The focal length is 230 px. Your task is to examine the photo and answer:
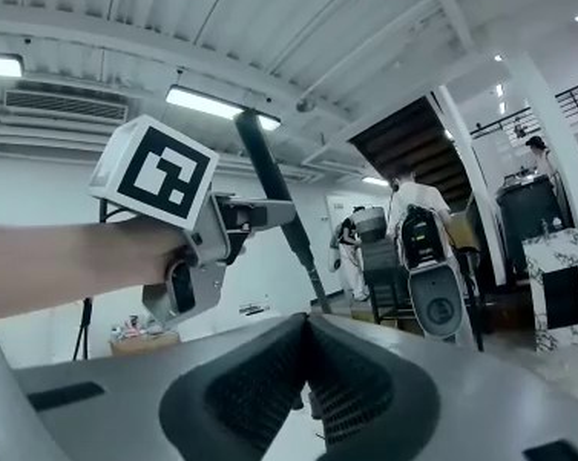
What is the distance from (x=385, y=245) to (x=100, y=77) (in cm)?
413.3

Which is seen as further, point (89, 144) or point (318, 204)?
point (318, 204)

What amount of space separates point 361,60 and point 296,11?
108.2cm

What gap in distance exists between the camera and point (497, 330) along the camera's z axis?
195.1 centimetres

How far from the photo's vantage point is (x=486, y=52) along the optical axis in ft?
5.523

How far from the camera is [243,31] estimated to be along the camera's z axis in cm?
171.9

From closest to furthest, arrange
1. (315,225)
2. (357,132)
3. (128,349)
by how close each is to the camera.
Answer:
(128,349)
(357,132)
(315,225)

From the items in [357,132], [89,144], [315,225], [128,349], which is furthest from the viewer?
[315,225]

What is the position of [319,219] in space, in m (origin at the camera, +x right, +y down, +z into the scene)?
(0.685, -0.233, 5.188)

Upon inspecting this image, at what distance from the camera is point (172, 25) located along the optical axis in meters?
1.489

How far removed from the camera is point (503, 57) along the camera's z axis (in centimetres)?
155.2

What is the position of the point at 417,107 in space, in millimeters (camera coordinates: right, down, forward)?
(2053, -1894, 3031)

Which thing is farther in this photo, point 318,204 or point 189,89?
point 318,204

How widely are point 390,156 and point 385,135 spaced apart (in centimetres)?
43.6

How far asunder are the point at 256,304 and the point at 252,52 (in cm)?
354.5

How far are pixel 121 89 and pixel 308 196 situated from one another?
3.975 meters

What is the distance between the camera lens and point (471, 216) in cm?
234.6

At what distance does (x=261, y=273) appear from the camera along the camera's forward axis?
399.5cm

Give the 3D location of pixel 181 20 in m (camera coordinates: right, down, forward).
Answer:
(-1.013, -1.815, 1.464)

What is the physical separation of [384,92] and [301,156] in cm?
214.3

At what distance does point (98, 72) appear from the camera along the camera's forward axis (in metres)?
1.756

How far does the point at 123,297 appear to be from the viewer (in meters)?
2.659

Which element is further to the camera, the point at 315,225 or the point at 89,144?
the point at 315,225
